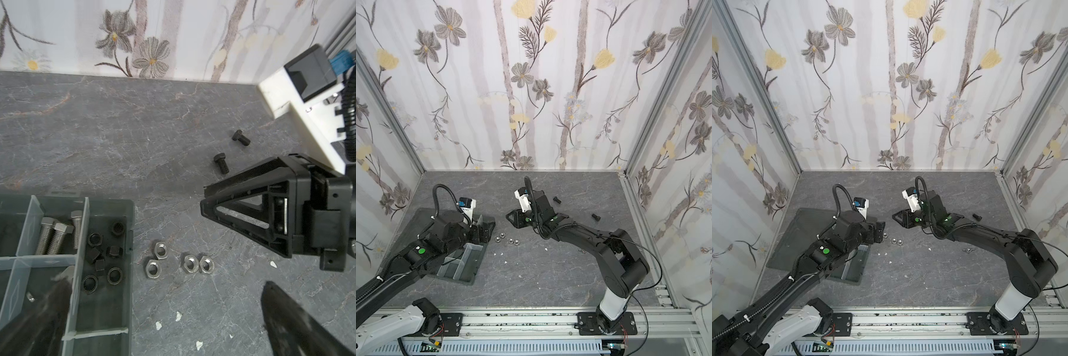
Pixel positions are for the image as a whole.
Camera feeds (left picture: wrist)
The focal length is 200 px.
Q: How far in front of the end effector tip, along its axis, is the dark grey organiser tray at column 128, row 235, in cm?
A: 14.4
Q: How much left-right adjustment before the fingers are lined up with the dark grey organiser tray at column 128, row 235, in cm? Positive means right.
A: -4.8
